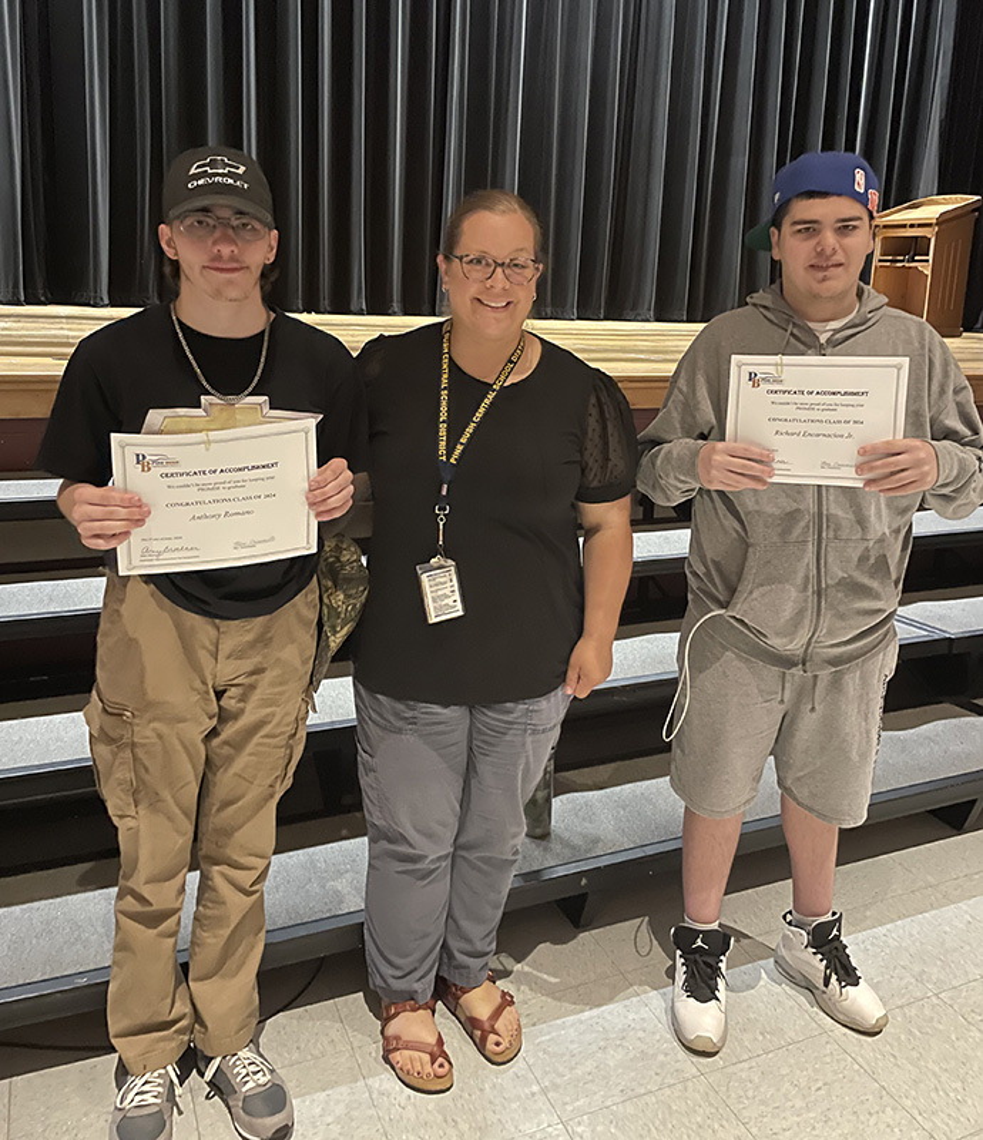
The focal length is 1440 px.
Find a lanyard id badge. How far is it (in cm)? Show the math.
Location: (445, 567)
Edge pixels: (430, 624), (448, 325)
Span in the image = √((448 − 430)² + (624 − 325)²) = 300 px
Actual span ≈ 46.9 cm
Distance = focal length × actual span / span in the image = 1440 × 46.9 / 300 = 225.1 cm
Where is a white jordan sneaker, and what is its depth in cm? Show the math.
Location: (829, 973)
Edge pixels: (784, 915), (879, 1032)
Span in the image = √((879 − 784)² + (1032 − 915)²) = 151 px
Actual span ≈ 28.6 cm
Distance = focal length × actual span / span in the image = 1440 × 28.6 / 151 = 272.7 cm
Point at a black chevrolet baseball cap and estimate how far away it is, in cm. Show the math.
Location: (217, 184)
Edge pixels: (165, 178), (268, 190)
Span in the image = √((268 − 165)² + (190 − 178)²) = 104 px
Actual span ≈ 14.6 cm
Distance = focal length × actual span / span in the image = 1440 × 14.6 / 104 = 202.2 cm
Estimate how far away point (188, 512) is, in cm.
207.1
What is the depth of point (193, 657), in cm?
217.3
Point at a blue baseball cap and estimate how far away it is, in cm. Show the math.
Location: (821, 181)
Edge pixels: (744, 235), (869, 164)
Span in the image = √((869 − 744)² + (235 − 164)²) = 144 px
Actual span ≈ 23.2 cm
Distance = focal length × actual span / span in the image = 1440 × 23.2 / 144 = 232.0 cm
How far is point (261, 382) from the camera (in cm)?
211.6
